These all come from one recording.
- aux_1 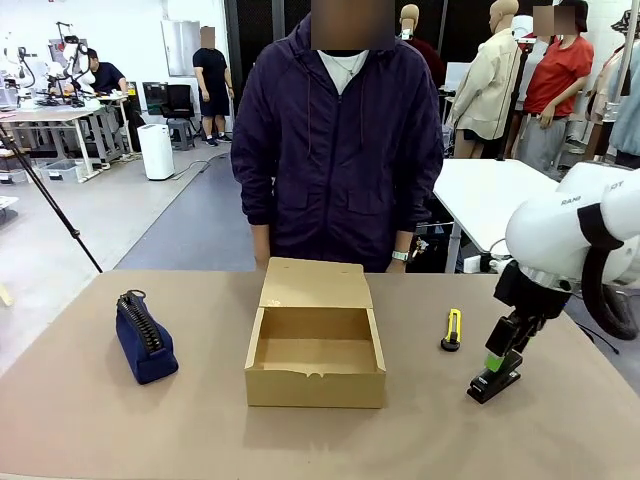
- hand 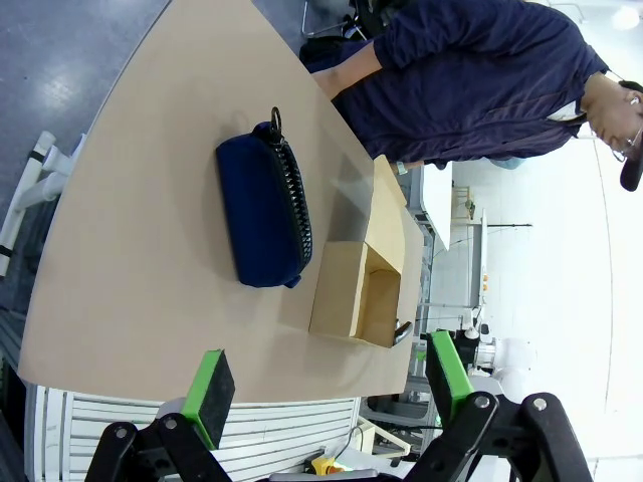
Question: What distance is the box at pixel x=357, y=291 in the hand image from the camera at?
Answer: 0.650 m

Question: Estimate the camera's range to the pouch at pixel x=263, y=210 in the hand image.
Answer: 0.460 m

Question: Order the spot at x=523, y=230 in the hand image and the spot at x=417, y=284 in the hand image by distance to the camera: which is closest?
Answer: The spot at x=417, y=284 in the hand image

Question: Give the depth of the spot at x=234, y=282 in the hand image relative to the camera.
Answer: 0.497 m

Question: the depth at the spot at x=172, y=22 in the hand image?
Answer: 0.374 m

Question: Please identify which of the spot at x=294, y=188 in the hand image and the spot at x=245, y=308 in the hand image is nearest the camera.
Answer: The spot at x=294, y=188 in the hand image

